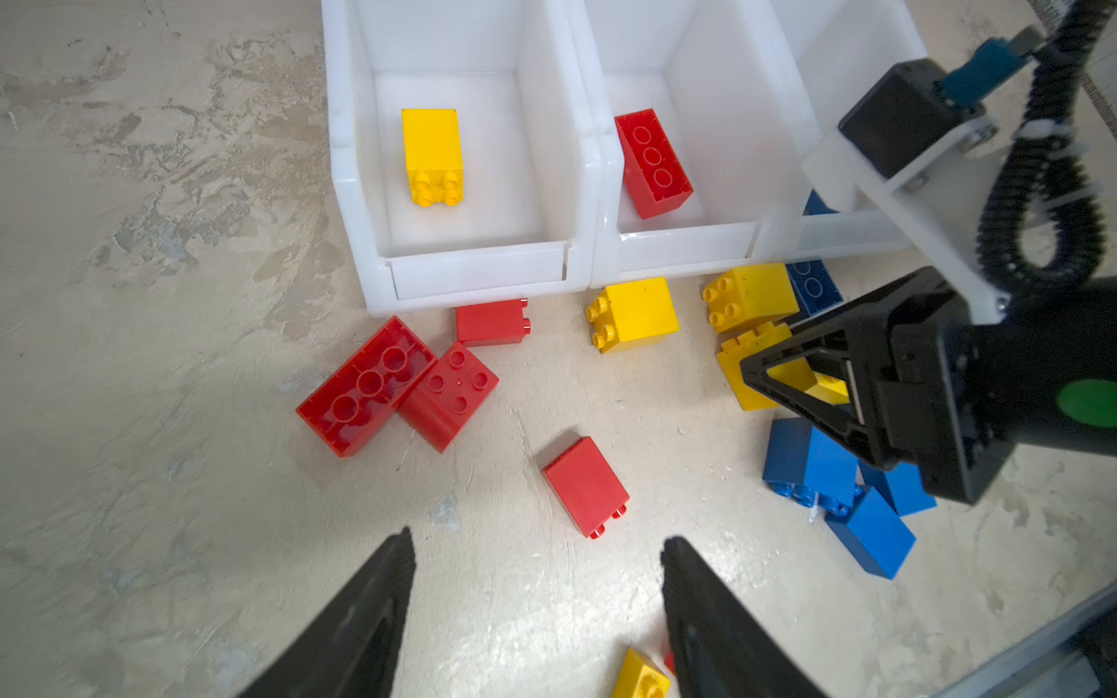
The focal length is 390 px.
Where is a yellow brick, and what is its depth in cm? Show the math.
Location: (432, 141)
Opposite edges: (405, 159), (461, 154)
Size in pixels = sqrt((461 - 405)^2 + (159 - 154)^2) = 56 px
Physical size ≈ 3.1 cm
Distance = focal length * physical size / size in pixels = 390 * 3.1 / 56 = 21.6 cm
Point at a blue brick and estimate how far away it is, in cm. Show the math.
Location: (874, 534)
Opposite edges: (852, 553), (898, 515)
Size in pixels = sqrt((898 - 852)^2 + (553 - 515)^2) = 60 px
Physical size ≈ 3.5 cm
Distance = focal length * physical size / size in pixels = 390 * 3.5 / 60 = 22.8 cm
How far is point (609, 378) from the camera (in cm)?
24.1
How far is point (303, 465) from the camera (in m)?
0.201
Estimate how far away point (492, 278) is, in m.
0.202
